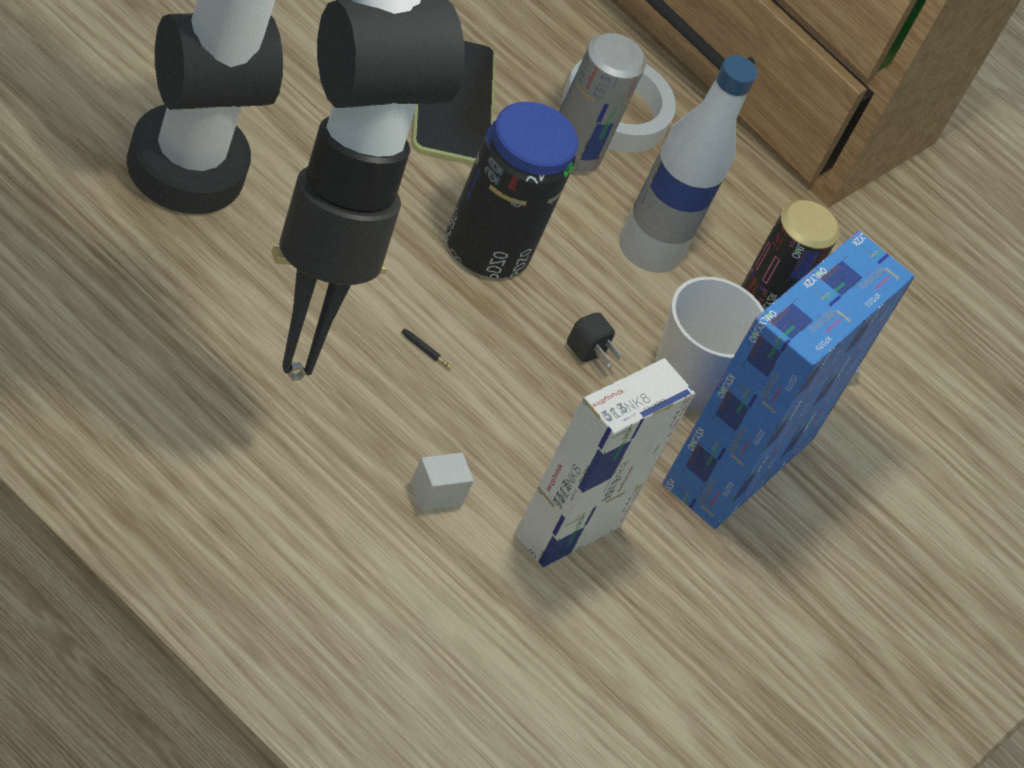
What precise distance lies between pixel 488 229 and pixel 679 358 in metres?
0.195

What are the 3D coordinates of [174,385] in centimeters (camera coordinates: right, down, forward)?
(-27.0, 0.1, 225.7)

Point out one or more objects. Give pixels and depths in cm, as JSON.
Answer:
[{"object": "box", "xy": [786, 378], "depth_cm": 218.6}, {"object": "block", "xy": [441, 481], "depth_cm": 223.1}]

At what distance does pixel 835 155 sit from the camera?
259.2cm

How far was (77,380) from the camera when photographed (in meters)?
2.232

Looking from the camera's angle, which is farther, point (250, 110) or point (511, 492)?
point (250, 110)

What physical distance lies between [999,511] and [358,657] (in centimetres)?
61.6

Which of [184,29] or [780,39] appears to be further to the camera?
[780,39]

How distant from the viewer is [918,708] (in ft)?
7.465

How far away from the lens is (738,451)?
2.262 meters

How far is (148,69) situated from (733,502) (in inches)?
25.20

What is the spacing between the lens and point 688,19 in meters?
2.611

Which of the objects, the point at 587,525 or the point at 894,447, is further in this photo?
the point at 894,447

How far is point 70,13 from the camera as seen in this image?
247.4 cm

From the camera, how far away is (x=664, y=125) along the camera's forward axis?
8.434 feet

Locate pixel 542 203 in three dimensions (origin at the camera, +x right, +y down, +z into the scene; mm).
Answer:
(25, -151, 2353)

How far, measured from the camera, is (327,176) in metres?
2.064

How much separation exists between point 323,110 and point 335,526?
1.469ft
